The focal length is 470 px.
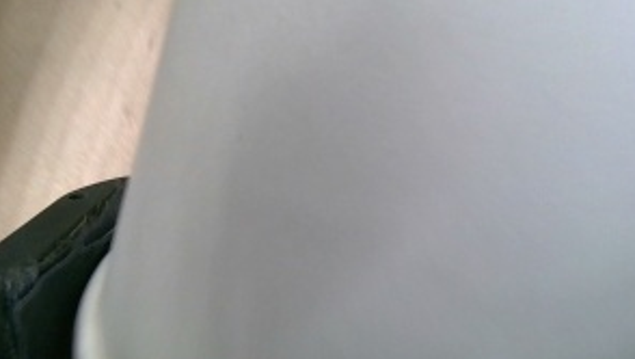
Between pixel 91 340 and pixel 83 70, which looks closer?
pixel 91 340

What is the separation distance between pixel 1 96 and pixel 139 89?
40 mm

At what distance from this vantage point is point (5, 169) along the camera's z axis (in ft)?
0.449

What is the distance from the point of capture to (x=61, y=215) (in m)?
0.078

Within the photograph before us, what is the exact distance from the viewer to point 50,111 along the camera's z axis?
0.145 m

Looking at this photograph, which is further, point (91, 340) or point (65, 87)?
point (65, 87)

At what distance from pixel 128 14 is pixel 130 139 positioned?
0.148 feet

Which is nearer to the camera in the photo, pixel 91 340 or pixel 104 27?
pixel 91 340

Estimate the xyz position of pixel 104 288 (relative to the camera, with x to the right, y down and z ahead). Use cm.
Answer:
(-3.5, 1.8, 7.6)

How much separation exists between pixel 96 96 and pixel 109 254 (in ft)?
0.287

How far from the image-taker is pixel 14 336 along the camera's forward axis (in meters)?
0.062

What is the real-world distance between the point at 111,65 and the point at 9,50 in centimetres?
3.0

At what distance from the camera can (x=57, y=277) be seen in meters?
0.068

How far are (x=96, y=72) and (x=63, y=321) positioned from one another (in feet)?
0.339

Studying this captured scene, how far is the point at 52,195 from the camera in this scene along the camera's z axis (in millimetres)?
138

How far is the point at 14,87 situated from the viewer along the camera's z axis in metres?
0.144

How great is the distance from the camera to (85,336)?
0.240ft

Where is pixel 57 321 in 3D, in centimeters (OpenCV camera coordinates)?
(-3.9, 2.1, 6.9)

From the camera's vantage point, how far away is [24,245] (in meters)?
0.070

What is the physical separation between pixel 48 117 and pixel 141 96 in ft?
0.092

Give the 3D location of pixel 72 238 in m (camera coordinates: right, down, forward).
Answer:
(-0.039, 0.009, 0.073)
